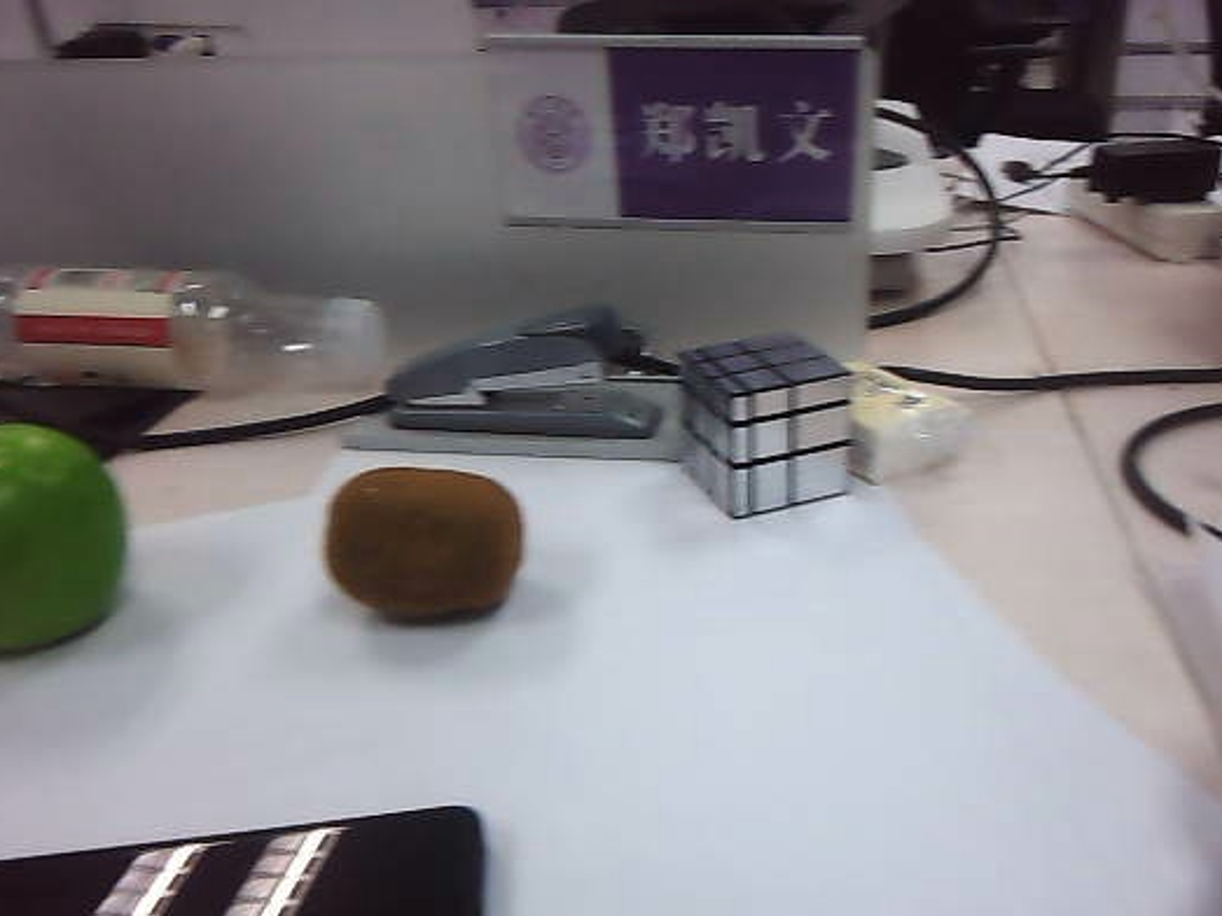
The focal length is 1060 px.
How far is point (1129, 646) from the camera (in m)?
0.369
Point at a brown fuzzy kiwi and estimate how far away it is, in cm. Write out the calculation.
Pixel: (421, 545)
Edges: (323, 546), (522, 546)
Size in the image = 522 - 323 = 199 px
Physical size ≈ 6.9 cm
Distance from the camera = focal length * physical size / size in the image = 1060 * 6.9 / 199 = 36.8 cm
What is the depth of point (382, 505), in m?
0.368
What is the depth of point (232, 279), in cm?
57.2
